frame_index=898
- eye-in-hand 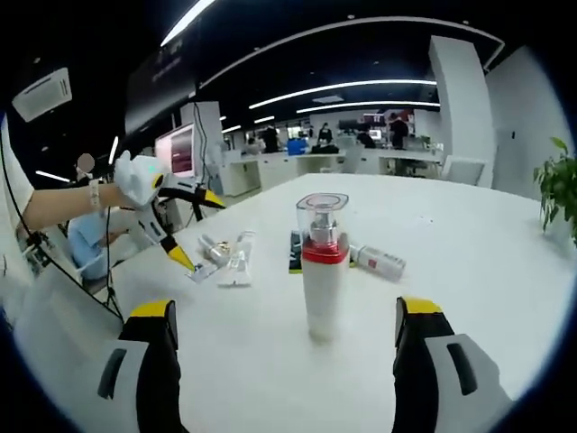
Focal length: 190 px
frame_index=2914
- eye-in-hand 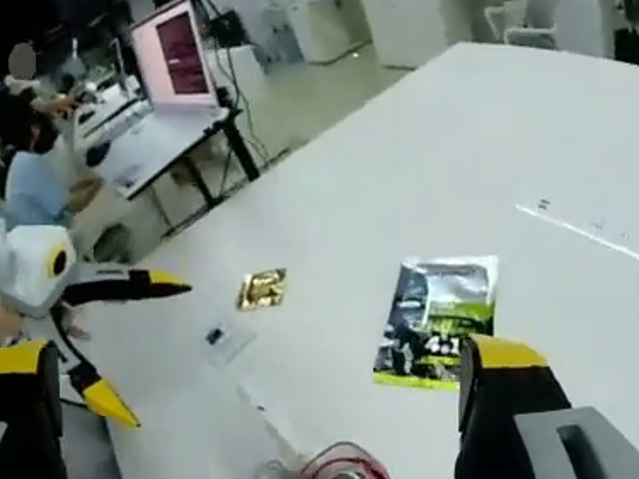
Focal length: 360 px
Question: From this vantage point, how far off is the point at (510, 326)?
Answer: Relative to the camera, the point at (510, 326) sits at a depth of 32.7 centimeters.

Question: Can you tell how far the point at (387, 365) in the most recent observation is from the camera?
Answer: Along the camera's viewing axis, the point at (387, 365) in the most recent observation is 34.7 centimeters out.

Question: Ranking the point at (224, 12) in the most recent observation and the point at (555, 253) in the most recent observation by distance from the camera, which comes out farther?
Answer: Measured from the camera, the farther of the point at (224, 12) in the most recent observation and the point at (555, 253) in the most recent observation is the point at (224, 12) in the most recent observation.

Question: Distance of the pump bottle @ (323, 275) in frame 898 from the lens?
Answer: The depth of the pump bottle @ (323, 275) in frame 898 is 15.5 centimeters.

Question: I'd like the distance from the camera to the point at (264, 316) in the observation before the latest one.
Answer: The range from the camera to the point at (264, 316) in the observation before the latest one is 24.3 centimeters.

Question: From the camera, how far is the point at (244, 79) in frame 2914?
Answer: The point at (244, 79) in frame 2914 appears at a camera distance of 196.8 centimeters.

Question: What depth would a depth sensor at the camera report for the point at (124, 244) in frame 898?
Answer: The range from the camera to the point at (124, 244) in frame 898 is 113.1 centimeters.

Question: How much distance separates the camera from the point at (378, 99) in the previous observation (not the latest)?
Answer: Along the camera's viewing axis, the point at (378, 99) in the previous observation (not the latest) is 381.9 centimeters out.

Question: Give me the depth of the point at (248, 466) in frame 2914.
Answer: The point at (248, 466) in frame 2914 appears at a camera distance of 30.2 centimeters.

